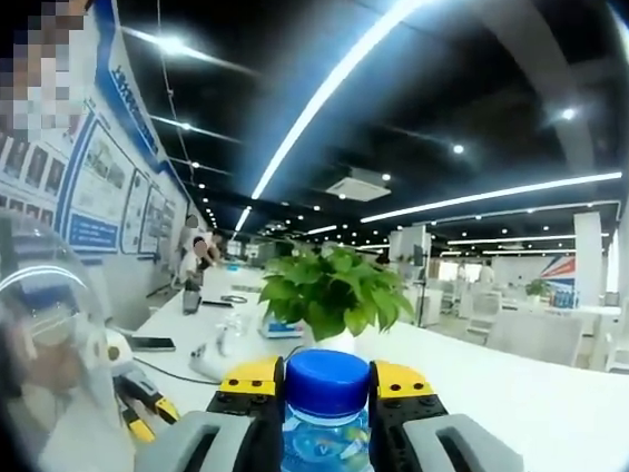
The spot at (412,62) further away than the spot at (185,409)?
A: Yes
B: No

A

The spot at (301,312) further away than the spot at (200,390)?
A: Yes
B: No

A

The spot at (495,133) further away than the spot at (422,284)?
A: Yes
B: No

B

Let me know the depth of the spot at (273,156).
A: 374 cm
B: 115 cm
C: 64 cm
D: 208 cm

A

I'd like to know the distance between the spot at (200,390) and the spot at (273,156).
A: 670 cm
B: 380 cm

B

